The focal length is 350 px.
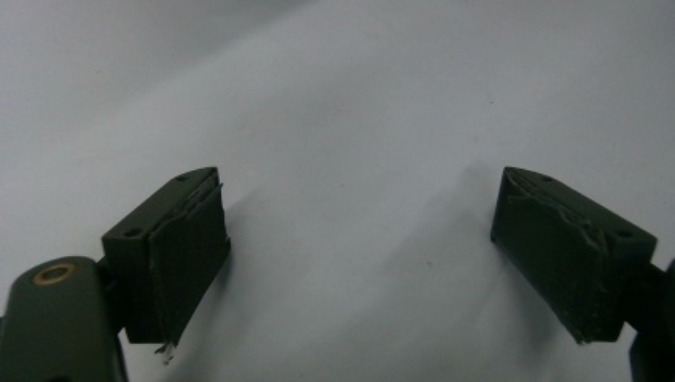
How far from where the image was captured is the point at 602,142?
119 mm

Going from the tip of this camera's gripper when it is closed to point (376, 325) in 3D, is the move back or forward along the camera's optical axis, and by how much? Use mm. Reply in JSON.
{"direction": "back", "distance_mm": 19}

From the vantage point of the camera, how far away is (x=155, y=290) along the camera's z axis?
62 mm

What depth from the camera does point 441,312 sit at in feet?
0.310

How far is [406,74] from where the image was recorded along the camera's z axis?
0.132m

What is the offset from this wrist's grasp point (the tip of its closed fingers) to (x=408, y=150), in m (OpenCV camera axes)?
(0.014, -0.016, 0.005)

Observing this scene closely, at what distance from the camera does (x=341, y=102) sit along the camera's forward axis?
0.126 metres

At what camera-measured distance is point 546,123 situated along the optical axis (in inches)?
4.83

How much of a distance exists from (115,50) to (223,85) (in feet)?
0.161

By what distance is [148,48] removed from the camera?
0.136 metres

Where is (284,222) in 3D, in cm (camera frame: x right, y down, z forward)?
(-1.6, 0.9, 10.6)

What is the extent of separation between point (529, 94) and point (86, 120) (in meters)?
0.161

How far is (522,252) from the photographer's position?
8.2cm

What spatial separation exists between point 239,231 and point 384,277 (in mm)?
45

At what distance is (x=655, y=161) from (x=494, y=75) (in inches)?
2.39

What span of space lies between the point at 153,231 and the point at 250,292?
41 millimetres

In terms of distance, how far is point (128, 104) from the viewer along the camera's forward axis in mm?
124

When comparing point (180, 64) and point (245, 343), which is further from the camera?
point (180, 64)

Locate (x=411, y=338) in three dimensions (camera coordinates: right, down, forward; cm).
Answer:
(2.0, 3.9, 9.2)

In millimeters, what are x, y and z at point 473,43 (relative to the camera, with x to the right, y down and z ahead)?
(55, -60, 139)

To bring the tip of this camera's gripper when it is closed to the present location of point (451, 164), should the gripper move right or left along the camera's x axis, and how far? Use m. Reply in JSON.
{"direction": "right", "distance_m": 0.028}

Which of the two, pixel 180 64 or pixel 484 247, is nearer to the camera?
pixel 484 247

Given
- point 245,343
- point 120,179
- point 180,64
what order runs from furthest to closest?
point 180,64, point 120,179, point 245,343

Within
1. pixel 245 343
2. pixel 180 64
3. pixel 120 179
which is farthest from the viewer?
pixel 180 64

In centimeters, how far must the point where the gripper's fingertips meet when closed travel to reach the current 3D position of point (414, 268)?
2.7

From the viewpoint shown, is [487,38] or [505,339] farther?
[487,38]

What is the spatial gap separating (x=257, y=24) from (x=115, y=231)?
11.2cm
